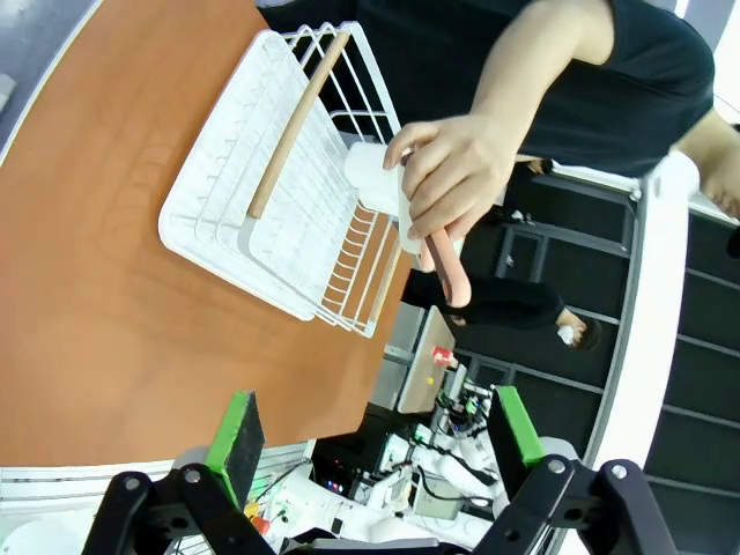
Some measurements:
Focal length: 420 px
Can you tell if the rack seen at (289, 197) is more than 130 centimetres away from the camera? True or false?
false
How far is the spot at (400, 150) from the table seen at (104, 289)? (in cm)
32.6 centimetres
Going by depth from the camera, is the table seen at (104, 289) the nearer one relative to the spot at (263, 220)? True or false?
true
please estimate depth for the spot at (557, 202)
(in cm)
493.9 centimetres
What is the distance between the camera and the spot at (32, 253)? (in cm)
28.3 centimetres
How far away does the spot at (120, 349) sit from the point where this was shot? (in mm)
404 millimetres
